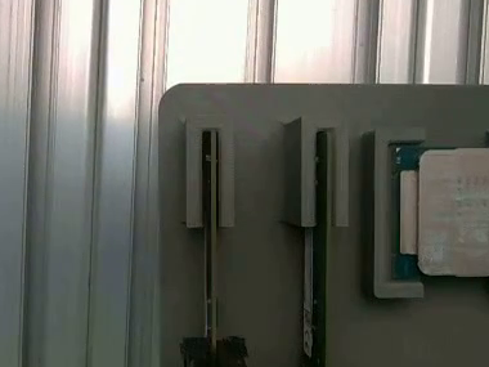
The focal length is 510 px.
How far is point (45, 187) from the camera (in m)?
0.19
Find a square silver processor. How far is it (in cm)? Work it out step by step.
Position in the image: (478, 210)
Opposite edges: (478, 148), (478, 276)
Apparent span = 276 − 148 = 128 px
Actual span ≈ 4.3 cm
Depth = focal length × actual span / apparent span = 510 × 4.3 / 128 = 17.1 cm
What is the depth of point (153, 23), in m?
0.19
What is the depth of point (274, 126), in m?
0.18
